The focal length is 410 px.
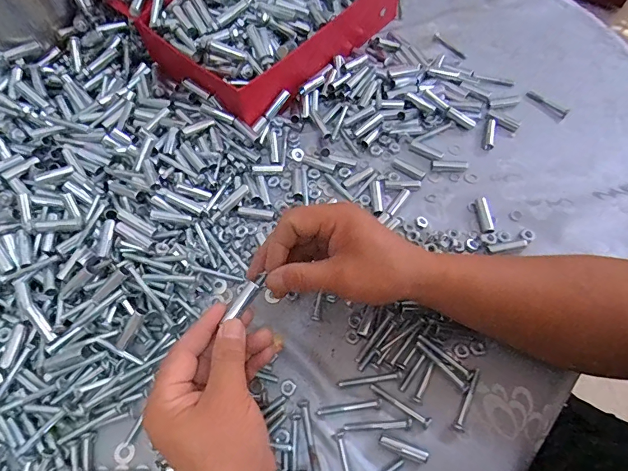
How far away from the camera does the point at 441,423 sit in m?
0.35

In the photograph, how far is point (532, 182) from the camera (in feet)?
1.50

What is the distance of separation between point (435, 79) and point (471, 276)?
30.9cm

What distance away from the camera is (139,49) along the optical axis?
1.721 ft

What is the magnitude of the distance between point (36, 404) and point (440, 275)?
0.35 metres

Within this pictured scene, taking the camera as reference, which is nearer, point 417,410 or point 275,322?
point 417,410

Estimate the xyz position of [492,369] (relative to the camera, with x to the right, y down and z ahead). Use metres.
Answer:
(0.160, 0.121, 0.369)

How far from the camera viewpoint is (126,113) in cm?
48.4

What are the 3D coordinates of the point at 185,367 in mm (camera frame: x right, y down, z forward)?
(-90, 92, 285)

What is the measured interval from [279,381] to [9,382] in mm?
237

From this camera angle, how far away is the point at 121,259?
39.1 cm

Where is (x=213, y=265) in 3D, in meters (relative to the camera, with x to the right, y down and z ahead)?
(-0.102, 0.030, 0.412)

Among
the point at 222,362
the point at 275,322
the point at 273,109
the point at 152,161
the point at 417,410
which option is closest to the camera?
the point at 222,362

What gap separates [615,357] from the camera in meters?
0.33

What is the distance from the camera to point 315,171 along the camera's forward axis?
18.31 inches

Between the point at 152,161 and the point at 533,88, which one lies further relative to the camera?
the point at 533,88

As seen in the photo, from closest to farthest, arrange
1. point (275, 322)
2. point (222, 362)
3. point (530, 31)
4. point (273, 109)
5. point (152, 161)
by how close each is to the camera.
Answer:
point (222, 362), point (275, 322), point (152, 161), point (273, 109), point (530, 31)

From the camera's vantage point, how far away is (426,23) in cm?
58.7

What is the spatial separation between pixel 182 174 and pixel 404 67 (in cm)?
31.4

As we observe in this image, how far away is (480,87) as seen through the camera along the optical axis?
1.699 ft

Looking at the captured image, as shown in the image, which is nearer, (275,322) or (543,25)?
(275,322)

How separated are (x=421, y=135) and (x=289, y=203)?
180 mm

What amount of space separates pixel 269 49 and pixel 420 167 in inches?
8.62
